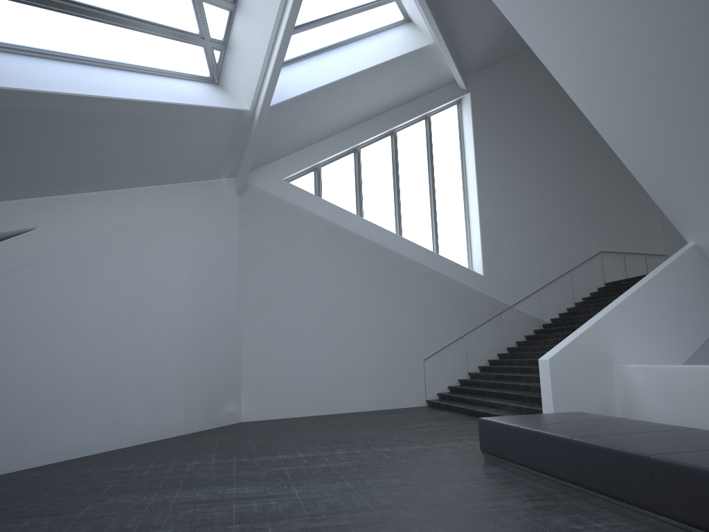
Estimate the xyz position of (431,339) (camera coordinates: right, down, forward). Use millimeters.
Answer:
(2170, 2072, 17415)

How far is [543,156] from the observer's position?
20.5 meters

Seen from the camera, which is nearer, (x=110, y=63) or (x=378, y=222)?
(x=110, y=63)

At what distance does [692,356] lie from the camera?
21.4m

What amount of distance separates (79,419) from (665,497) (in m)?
8.74

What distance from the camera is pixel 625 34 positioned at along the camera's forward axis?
31.9ft

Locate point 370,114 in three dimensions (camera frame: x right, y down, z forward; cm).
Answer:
(44, -428, 1738)

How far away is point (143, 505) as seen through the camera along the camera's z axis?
6382mm

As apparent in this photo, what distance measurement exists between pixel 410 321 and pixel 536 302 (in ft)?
15.7

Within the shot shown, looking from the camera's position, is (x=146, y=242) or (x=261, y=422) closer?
(x=146, y=242)

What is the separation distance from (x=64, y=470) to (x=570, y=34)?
35.0 feet

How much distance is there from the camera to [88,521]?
19.0 ft

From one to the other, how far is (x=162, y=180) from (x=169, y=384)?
4147mm

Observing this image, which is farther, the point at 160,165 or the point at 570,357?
the point at 160,165

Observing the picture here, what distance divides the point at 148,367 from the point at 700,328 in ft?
38.9

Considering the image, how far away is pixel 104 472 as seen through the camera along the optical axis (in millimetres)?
8440

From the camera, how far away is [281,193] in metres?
16.0

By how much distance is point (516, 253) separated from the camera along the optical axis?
63.5 feet

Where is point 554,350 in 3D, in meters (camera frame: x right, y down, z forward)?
(3.52, 1.49, 10.81)

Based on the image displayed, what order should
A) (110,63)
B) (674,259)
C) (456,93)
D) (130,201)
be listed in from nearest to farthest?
(110,63)
(130,201)
(674,259)
(456,93)

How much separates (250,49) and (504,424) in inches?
368

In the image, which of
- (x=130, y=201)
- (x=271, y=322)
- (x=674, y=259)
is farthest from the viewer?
(x=271, y=322)

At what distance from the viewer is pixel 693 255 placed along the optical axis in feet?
46.0
